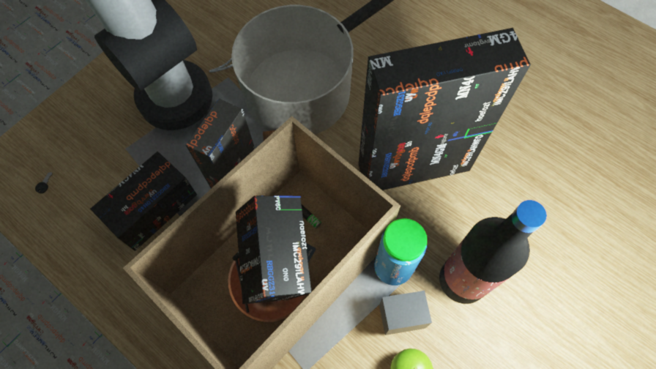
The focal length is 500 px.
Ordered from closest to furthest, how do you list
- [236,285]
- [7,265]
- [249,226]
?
[249,226]
[236,285]
[7,265]

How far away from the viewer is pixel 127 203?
2.529 feet

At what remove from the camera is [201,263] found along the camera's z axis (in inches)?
31.42

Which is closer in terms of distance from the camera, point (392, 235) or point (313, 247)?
point (392, 235)

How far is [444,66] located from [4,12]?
2024 millimetres

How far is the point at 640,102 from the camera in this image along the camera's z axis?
914mm

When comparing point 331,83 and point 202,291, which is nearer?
point 202,291

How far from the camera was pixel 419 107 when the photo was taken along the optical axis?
625mm

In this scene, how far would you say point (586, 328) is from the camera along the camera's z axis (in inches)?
29.85

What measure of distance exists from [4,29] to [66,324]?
119.3 cm

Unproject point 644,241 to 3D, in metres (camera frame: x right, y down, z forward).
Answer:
(0.509, 0.092, 0.810)

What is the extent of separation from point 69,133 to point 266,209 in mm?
499

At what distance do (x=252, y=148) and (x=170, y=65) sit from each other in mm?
180

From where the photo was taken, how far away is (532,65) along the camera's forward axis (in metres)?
0.949

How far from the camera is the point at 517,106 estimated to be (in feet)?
3.000

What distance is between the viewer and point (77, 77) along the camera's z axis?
95.4 cm

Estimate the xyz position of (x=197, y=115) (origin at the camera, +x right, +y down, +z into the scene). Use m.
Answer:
(-0.231, -0.122, 0.892)

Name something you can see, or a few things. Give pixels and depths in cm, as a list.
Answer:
- box [436, 106]: 63.1 cm
- jar [400, 251]: 65.1 cm
- key [43, 184]: 86.3 cm
